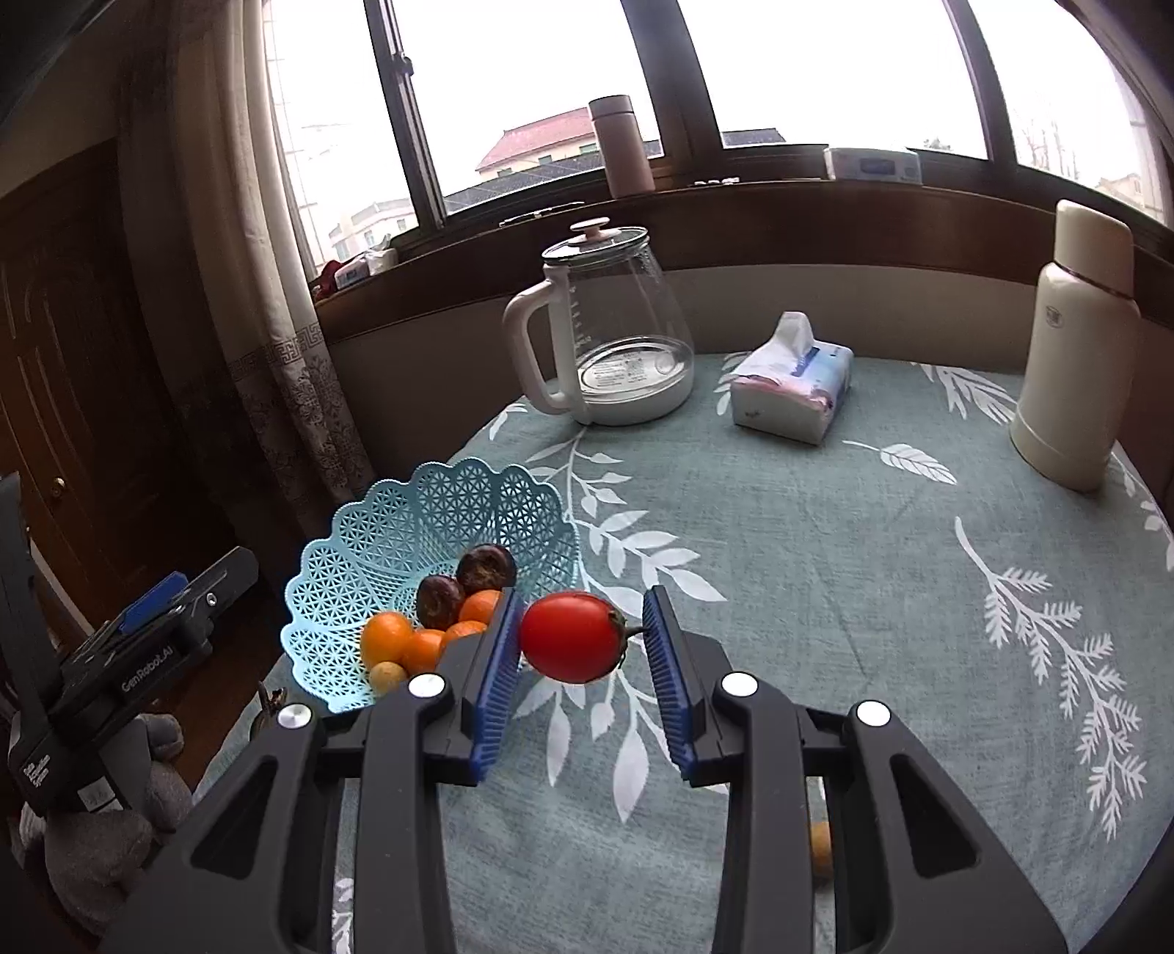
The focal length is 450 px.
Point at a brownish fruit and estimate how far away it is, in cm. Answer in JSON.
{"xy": [486, 568], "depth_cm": 29.9}
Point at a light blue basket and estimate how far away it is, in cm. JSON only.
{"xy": [409, 531], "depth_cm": 35.1}
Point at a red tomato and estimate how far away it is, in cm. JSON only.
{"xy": [572, 634], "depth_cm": 10.7}
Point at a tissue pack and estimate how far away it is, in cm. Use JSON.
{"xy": [789, 389], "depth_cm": 35.7}
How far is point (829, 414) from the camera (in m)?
0.35
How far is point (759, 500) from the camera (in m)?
0.32
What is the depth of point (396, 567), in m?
0.34
